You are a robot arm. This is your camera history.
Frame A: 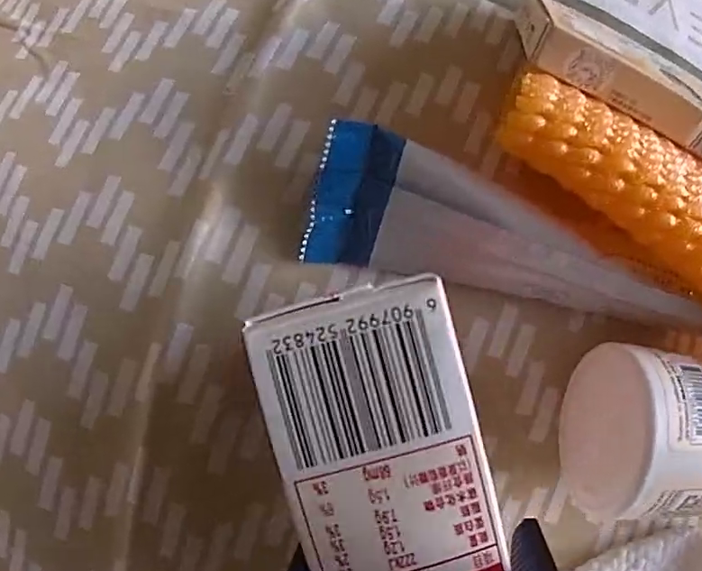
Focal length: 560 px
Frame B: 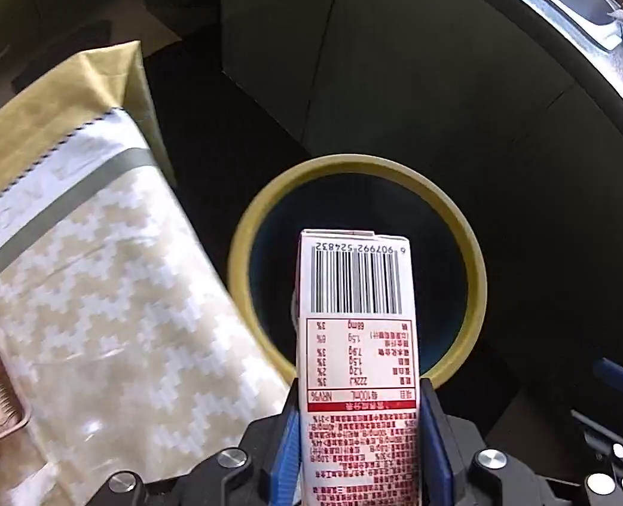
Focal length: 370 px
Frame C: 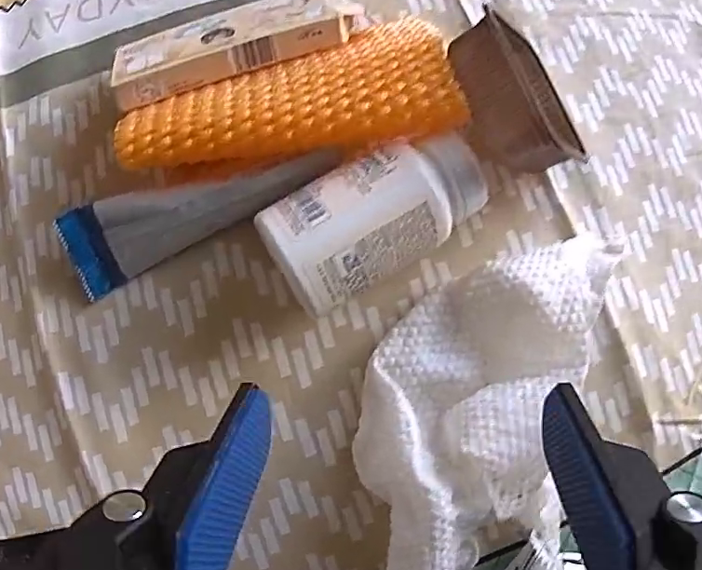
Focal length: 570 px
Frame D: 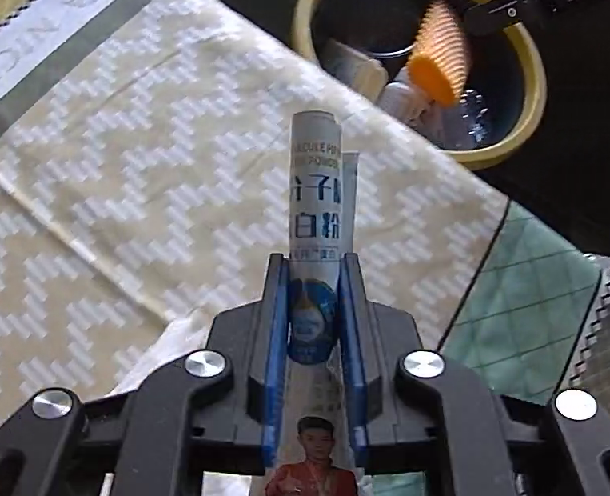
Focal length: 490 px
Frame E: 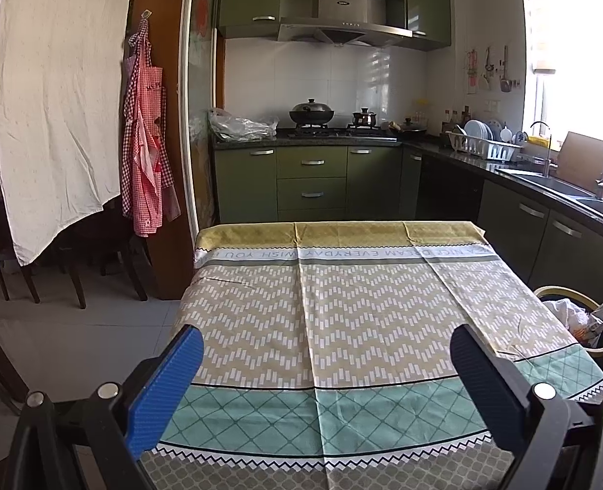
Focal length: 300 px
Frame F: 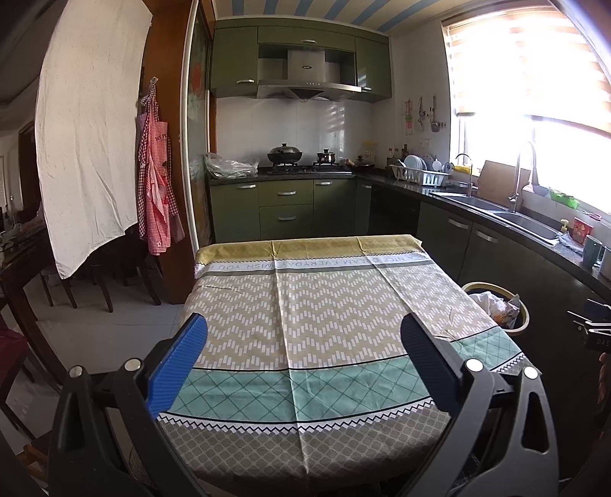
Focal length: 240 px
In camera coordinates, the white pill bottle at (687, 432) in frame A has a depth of 107 millimeters.
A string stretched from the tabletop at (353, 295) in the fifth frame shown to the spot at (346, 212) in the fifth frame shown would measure 1679 millimeters.
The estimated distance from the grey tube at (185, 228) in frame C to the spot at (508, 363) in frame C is 140 millimeters.
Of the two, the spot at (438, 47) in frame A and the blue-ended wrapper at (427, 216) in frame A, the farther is the spot at (438, 47) in frame A.
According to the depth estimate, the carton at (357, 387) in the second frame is 96 millimeters from the camera.
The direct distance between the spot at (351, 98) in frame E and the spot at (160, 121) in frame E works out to 1592 millimeters.
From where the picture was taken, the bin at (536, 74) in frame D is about 390 millimeters away.
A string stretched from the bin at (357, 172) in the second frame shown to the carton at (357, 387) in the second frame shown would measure 281 millimeters.
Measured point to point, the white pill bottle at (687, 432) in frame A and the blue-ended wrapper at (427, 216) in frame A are 83 millimeters apart.
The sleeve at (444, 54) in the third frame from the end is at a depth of 370 millimeters.
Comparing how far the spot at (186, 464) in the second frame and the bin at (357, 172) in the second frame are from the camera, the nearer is the spot at (186, 464) in the second frame.
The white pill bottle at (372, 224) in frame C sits 200 millimeters from the camera.
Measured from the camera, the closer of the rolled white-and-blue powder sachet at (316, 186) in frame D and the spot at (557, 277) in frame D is the rolled white-and-blue powder sachet at (316, 186) in frame D.
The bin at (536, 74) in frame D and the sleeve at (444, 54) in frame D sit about 98 millimeters from each other.
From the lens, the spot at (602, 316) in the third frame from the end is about 279 millimeters away.
